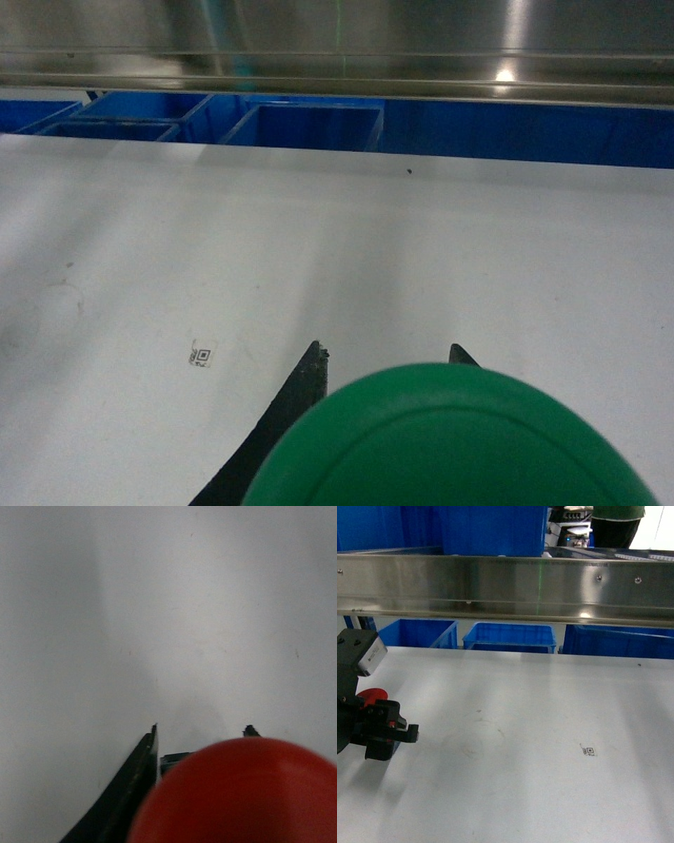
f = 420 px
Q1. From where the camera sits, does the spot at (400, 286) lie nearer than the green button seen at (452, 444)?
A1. no

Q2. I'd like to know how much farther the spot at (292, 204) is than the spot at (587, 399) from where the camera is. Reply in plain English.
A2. Around 12.8 cm, I think.

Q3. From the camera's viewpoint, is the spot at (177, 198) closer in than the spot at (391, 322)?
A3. no

